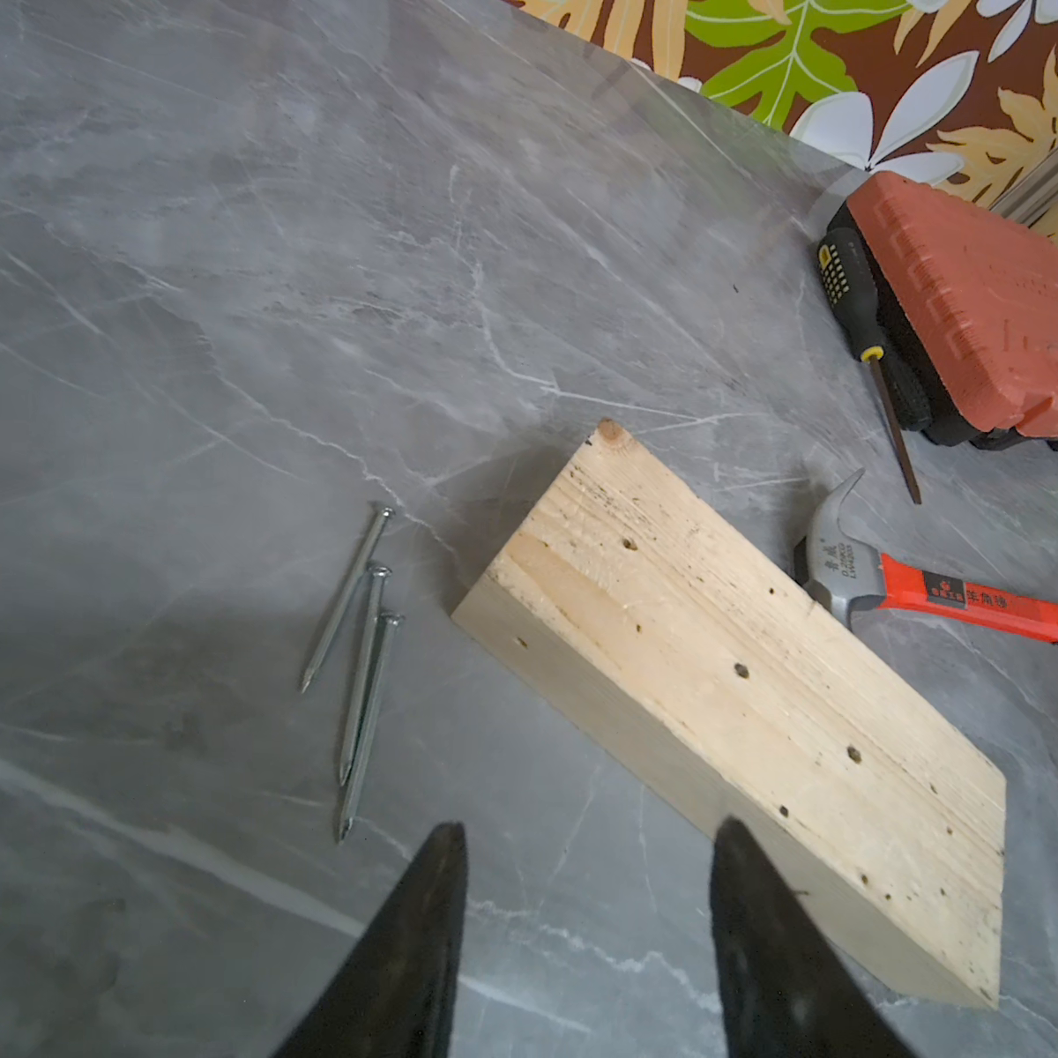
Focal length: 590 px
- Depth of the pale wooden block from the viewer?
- Approximately 187mm
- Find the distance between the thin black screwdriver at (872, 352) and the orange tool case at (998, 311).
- Approximately 94mm
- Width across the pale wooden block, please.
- Approximately 87mm
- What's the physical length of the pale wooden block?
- Approximately 202mm
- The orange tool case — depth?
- Approximately 399mm
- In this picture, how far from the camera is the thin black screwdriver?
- Approximately 389mm
